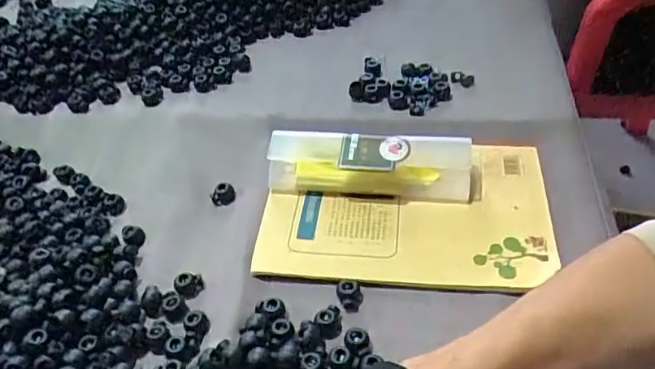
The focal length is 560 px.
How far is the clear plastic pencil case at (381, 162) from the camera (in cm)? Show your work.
Edge pixels: (267, 158), (471, 167)
True span ≈ 15.7 cm
Span in pixels = √((471 - 267)² + (167 - 158)²) = 204 px
Distance from the camera = focal length × true span / span in pixels = 560 × 15.7 / 204 = 43.1 cm
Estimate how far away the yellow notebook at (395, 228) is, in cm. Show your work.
Edge pixels: (260, 222), (553, 222)
True span ≈ 21.7 cm
Span in pixels = 553 - 260 = 293 px
Distance from the camera = focal length × true span / span in pixels = 560 × 21.7 / 293 = 41.5 cm
